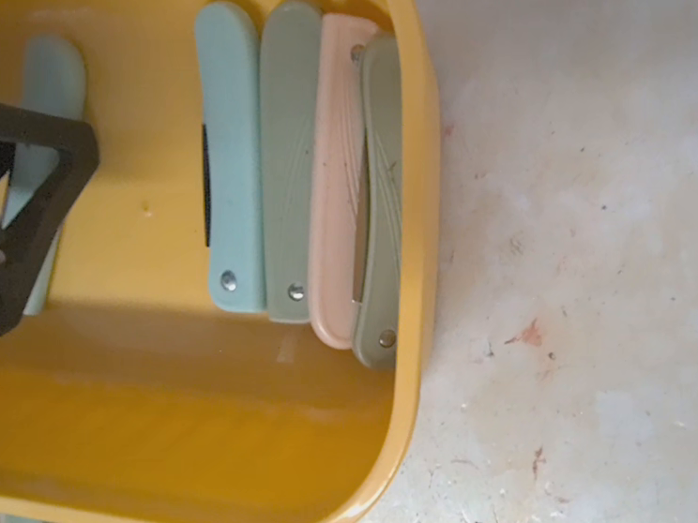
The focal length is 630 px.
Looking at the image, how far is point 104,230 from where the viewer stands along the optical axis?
0.844 ft

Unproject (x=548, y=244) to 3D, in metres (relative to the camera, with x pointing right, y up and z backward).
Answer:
(0.066, 0.005, -0.197)

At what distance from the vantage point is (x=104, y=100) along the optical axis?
0.249 meters

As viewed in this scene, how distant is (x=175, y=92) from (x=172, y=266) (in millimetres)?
59

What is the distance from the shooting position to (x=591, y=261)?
193 mm

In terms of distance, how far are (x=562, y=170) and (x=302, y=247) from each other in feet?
0.282

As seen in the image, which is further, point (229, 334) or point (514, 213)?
point (229, 334)

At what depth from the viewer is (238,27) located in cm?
20.9

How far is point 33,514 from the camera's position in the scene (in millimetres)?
200

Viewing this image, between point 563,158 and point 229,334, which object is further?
point 229,334

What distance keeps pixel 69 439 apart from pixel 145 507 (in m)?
0.055

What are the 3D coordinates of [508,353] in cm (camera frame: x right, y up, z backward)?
(5.5, -2.9, -20.7)

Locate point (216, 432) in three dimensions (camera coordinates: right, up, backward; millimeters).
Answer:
(-43, -55, -228)

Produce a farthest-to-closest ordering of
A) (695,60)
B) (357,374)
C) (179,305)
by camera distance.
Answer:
(179,305)
(357,374)
(695,60)

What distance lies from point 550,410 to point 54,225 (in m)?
0.172

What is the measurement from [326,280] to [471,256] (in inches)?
1.90

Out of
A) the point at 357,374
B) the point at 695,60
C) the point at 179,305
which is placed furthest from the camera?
the point at 179,305

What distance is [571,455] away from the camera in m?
0.204

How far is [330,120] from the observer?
0.646 ft

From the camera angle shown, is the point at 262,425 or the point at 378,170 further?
the point at 262,425

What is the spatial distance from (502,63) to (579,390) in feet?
0.337

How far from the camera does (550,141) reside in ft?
0.633

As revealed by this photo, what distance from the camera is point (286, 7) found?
201 millimetres
